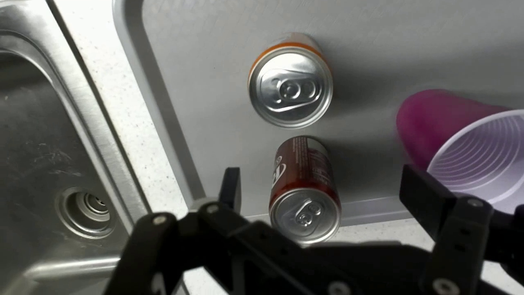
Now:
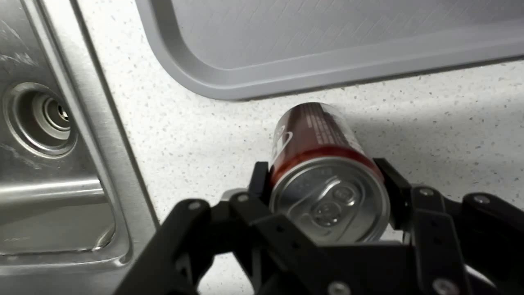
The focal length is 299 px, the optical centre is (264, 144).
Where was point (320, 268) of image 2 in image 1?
on the gripper
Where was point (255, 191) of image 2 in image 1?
on the gripper
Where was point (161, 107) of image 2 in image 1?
hidden
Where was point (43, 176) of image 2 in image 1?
[88, 253]
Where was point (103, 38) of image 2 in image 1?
[155, 200]
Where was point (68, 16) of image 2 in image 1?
[131, 189]
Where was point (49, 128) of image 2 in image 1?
[91, 214]
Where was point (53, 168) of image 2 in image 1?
[96, 246]
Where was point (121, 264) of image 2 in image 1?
out of view
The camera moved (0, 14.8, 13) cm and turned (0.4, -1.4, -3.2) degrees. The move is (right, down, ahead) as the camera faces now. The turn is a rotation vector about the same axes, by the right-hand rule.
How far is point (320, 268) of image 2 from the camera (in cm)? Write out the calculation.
Same point in image 1: it moves with the camera, so can't triangulate
Estimated depth ≈ 7.5 cm
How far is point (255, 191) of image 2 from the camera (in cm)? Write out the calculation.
Same point in image 1: it moves with the camera, so can't triangulate
Estimated depth ≈ 13.6 cm
